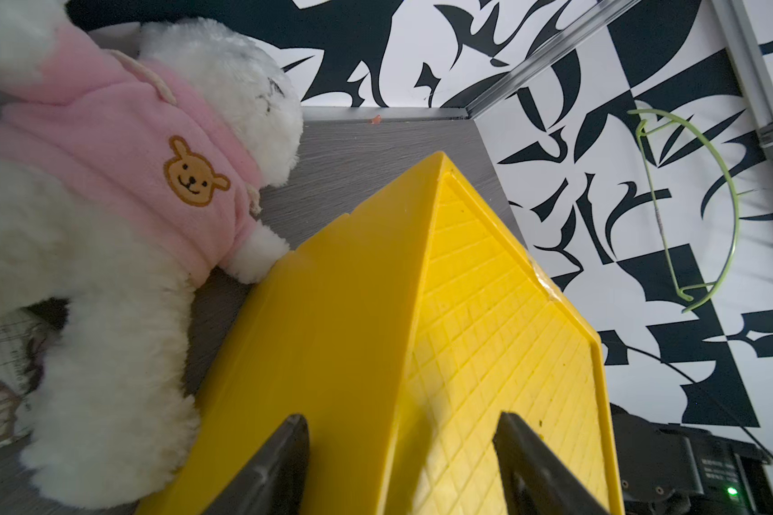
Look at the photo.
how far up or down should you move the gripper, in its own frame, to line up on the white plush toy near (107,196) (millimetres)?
Up by 46 millimetres
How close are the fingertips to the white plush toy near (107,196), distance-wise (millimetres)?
179 millimetres
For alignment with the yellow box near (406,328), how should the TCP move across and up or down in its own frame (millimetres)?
Right by 3 millimetres, up by 27 millimetres
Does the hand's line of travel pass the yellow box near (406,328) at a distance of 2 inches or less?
Yes
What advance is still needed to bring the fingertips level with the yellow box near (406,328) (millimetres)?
14 millimetres
